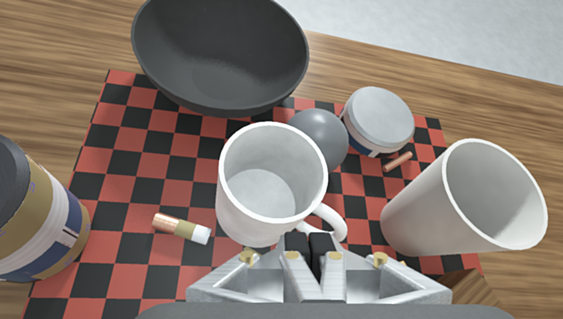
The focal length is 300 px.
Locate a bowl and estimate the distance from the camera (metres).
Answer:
[220,54], 0.371 metres

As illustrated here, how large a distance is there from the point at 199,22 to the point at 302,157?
0.739 feet

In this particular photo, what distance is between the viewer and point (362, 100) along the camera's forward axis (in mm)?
347

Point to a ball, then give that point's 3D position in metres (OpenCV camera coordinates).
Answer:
(323,134), at (0.038, -0.023, 0.271)

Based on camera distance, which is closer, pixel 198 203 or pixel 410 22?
pixel 198 203

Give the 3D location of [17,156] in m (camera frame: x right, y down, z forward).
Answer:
(-0.147, -0.002, 0.166)

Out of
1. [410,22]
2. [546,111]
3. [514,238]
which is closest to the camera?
[514,238]

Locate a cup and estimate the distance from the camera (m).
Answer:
(479, 197), 0.277 m

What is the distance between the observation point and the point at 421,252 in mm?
280

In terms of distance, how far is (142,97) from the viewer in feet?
1.062

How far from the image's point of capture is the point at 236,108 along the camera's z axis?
0.886 feet

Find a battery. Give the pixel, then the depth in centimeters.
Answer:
[181,228], 25.9 centimeters

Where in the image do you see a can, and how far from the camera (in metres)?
[36, 219], 0.174 metres

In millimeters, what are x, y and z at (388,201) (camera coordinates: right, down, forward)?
(119, 47, 334)

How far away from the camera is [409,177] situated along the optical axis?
35.6 cm

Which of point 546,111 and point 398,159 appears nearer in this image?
point 398,159

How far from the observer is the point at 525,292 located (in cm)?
32.3

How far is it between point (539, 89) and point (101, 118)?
649 mm

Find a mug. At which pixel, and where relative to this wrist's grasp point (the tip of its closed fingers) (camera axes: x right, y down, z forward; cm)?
[271,185], offset (-2.0, -1.3, 18.4)

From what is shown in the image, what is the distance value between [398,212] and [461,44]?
2.046 meters

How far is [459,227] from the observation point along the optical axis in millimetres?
214

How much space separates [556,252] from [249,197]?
37.2cm

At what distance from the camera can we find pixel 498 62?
187.8 cm
